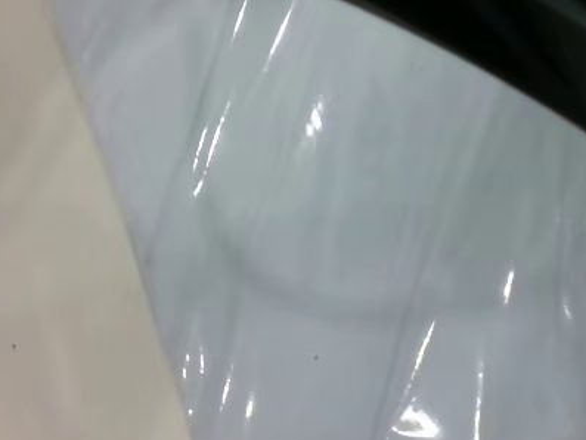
Which is nearer to us in this shot, the point at (378,33) or the point at (25,275)? Reply in plain English.
Answer: Out of the point at (378,33) and the point at (25,275), closest to the camera is the point at (378,33).
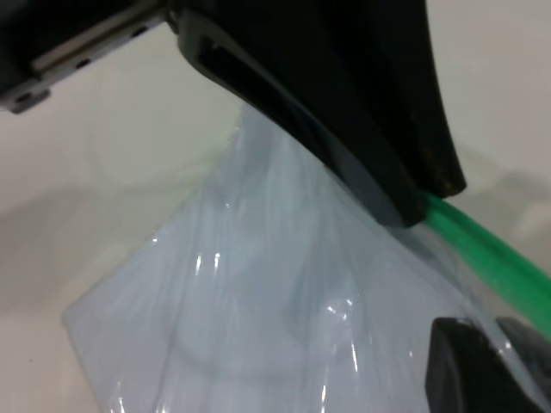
Which is nearer to us in this shot, the point at (469,37) or the point at (439,385)? Reply in plain English.
Answer: Out of the point at (469,37) and the point at (439,385), closest to the camera is the point at (439,385).
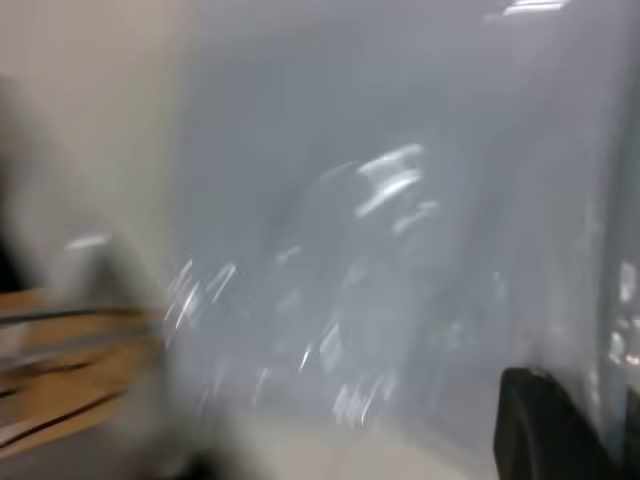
Which is nearer to us in this shot, the point at (27,89) or the point at (522,442)? Reply in plain English.
Answer: Out of the point at (27,89) and the point at (522,442), closest to the camera is the point at (522,442).
